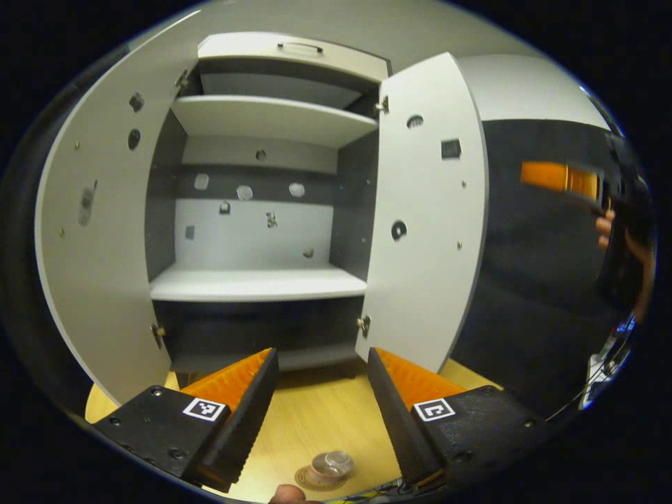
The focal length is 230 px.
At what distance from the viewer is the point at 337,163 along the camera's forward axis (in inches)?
26.16

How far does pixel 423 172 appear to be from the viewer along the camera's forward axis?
330mm

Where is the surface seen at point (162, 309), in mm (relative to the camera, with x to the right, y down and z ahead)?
(-352, 132, 342)

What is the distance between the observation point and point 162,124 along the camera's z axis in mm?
249

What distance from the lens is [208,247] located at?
573 mm

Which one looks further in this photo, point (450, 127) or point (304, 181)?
point (304, 181)

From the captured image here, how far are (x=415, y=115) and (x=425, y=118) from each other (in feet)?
0.106

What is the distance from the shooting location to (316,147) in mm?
625

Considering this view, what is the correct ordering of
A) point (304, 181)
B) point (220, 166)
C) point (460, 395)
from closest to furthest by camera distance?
point (460, 395)
point (220, 166)
point (304, 181)

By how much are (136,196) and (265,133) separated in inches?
16.38

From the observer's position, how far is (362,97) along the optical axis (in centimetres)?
49.3

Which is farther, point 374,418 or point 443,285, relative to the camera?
point 374,418

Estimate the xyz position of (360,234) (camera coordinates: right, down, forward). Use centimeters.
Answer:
(6.0, -4.9, 53.5)

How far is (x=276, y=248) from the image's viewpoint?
0.661 meters

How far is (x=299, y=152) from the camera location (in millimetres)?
609

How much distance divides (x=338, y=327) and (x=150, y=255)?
500mm

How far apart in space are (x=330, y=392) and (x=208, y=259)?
0.528 m
